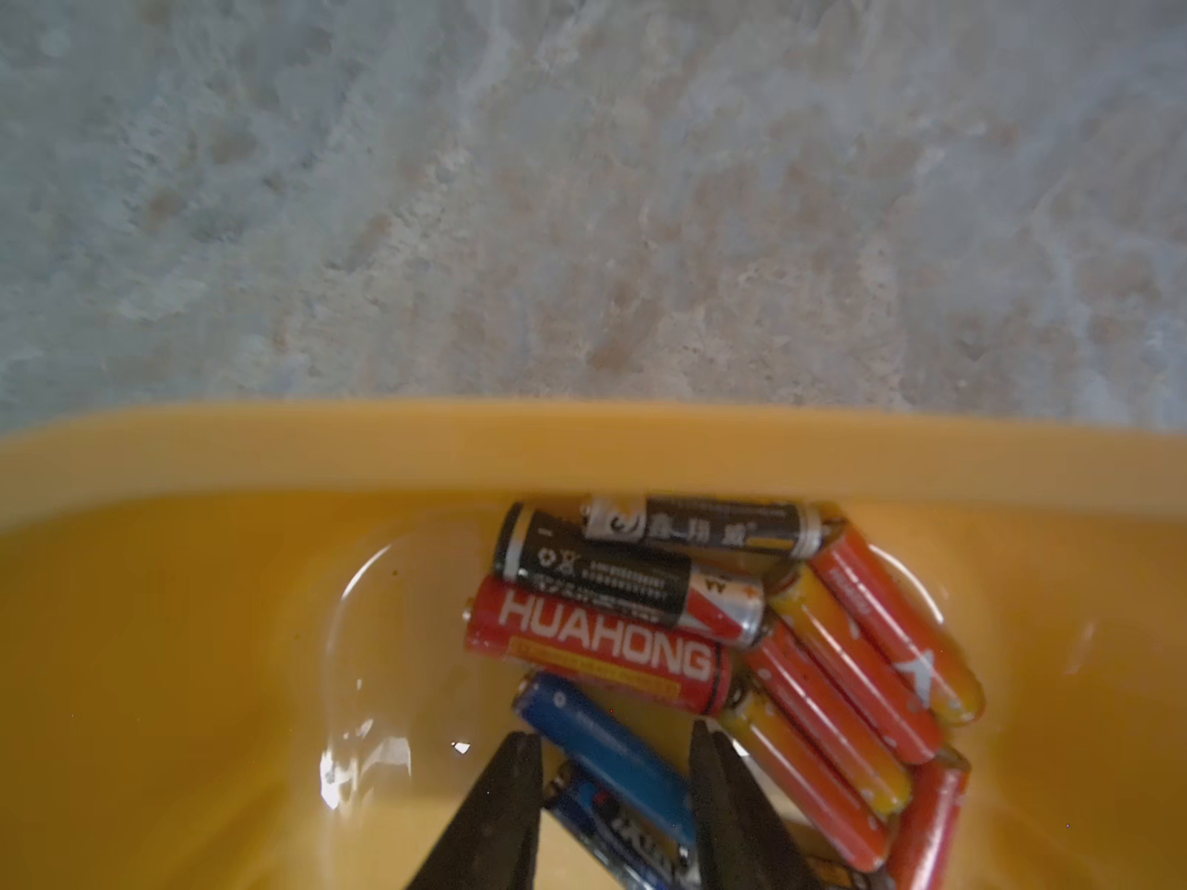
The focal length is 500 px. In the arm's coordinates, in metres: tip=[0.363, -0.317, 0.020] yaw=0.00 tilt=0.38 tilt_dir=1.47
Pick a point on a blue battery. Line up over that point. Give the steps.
Blue battery: pixel (553, 706)
Going straight down, the gripper lands at: (624, 743)
Offset right in the image ≈ -0.013 m
Offset up in the image ≈ 0.010 m
Image right, in the arm's axes = (cos(yaw), sin(yaw)) = (cos(0.00), sin(0.00)) = (1.000, 0.000)
Image up, in the arm's axes = (-sin(yaw), cos(yaw)) = (0.000, 1.000)
Move = offset right * image right + offset up * image up = -0.013 * (1.000, 0.000) + 0.010 * (0.000, 1.000) = (-0.013, 0.010) m
New position = tip + move = (0.363, -0.317) + (-0.013, 0.010) = (0.350, -0.307) m
Distance to move = sqrt((-0.013)^2 + 0.010^2) = 0.016 m
Already lined up (within 0.02 m)? 0.016 < 0.02, so yes
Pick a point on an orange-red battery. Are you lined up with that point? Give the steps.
Orange-red battery: pixel (845, 564)
Going straight down, the gripper lands at: (624, 743)
Offset right in the image ≈ 0.039 m
Offset up in the image ≈ 0.033 m
Image right, in the arm's axes = (cos(yaw), sin(yaw)) = (cos(0.00), sin(0.00)) = (1.000, 0.000)
Image up, in the arm's axes = (-sin(yaw), cos(yaw)) = (0.000, 1.000)
Move = offset right * image right + offset up * image up = 0.039 * (1.000, 0.000) + 0.033 * (0.000, 1.000) = (0.039, 0.033) m
New position = tip + move = (0.363, -0.317) + (0.039, 0.033) = (0.402, -0.284) m
Distance to move = sqrt(0.039^2 + 0.033^2) = 0.051 m
Lined up (within 0.02 m)? 0.051 >= 0.02, so no
